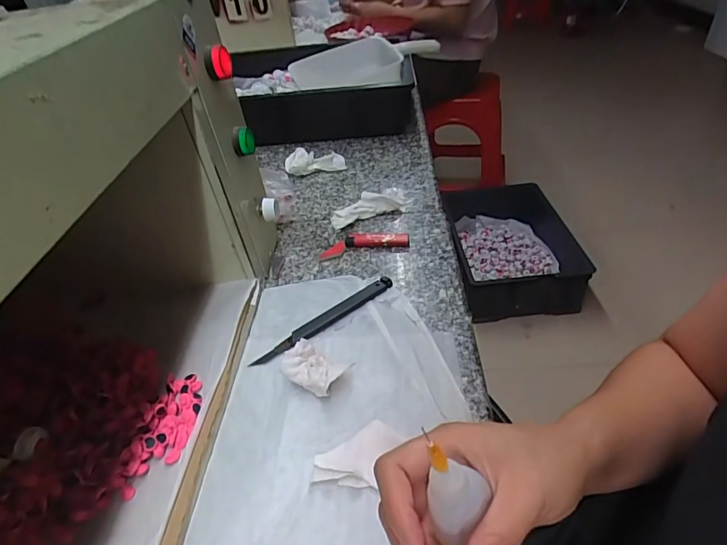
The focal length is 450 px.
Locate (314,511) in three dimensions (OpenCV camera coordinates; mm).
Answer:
(-34, 166, 313)

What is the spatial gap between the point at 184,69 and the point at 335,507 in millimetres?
361

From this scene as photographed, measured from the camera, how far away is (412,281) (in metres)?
0.50

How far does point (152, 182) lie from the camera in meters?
0.45

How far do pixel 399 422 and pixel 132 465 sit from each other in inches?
7.89

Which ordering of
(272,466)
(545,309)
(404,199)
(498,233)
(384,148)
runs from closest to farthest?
(272,466) → (404,199) → (384,148) → (545,309) → (498,233)

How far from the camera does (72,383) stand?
0.38 m

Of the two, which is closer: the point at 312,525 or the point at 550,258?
the point at 312,525

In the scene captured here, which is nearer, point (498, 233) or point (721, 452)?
point (721, 452)

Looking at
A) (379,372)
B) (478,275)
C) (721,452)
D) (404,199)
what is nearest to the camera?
(721,452)

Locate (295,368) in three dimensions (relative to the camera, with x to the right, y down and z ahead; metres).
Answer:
(-0.059, 0.083, 0.389)

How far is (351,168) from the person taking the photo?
770 millimetres

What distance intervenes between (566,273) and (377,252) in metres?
1.22

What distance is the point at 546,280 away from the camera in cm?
154.3

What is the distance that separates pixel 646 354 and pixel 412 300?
211 millimetres

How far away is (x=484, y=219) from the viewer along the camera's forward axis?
2.23m

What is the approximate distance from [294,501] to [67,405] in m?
0.20

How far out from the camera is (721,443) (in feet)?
0.82

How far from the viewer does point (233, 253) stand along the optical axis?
0.47 meters

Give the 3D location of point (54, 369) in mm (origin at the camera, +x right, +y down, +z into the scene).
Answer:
(-275, 86, 402)

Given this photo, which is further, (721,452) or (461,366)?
(461,366)

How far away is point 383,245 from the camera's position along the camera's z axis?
555 millimetres

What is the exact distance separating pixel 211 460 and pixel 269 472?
0.05 metres
